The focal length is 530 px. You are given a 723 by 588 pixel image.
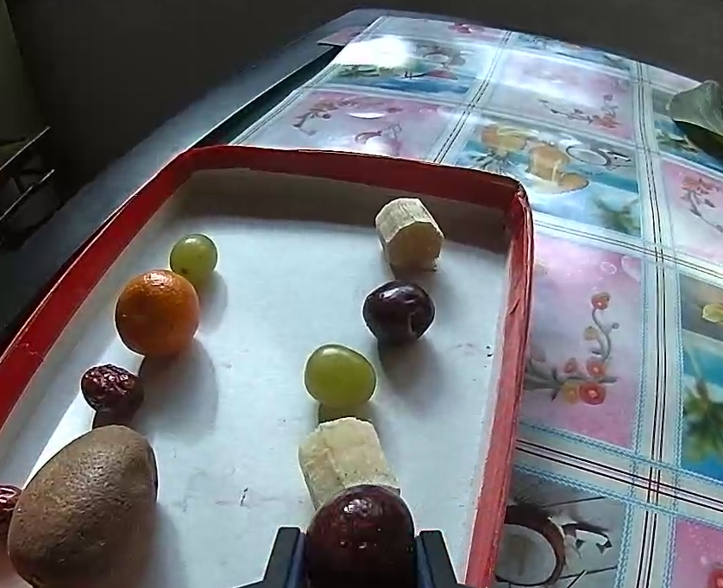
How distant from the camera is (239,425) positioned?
0.19 metres

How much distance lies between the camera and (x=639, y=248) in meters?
0.28

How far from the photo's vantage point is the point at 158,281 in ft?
0.68

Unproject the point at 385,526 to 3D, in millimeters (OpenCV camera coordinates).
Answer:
(5, 48, 104)

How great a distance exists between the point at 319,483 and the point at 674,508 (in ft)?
0.44

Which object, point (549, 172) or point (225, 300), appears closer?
point (225, 300)

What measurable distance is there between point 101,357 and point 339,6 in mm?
1274

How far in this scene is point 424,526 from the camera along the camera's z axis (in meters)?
0.16

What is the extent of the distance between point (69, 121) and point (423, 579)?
2013mm

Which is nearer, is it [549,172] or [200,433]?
[200,433]

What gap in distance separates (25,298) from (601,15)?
4.163ft

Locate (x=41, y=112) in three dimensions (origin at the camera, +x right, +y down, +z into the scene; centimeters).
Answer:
(-113.3, -72.2, 161.1)

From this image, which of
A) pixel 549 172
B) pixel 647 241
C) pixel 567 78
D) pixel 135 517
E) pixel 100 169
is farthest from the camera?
pixel 100 169

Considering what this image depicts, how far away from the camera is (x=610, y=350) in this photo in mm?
221

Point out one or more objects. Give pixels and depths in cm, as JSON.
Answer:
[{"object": "red-rimmed tray", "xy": [506, 377], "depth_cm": 18.3}, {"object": "green grape", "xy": [338, 373], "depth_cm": 18.7}, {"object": "banana chunk", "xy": [347, 464], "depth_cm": 15.3}, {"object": "dark plum", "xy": [360, 552], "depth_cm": 10.0}]

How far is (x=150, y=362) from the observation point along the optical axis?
0.22 metres

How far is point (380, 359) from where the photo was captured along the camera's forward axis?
21.6 centimetres

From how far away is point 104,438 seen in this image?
0.15 meters
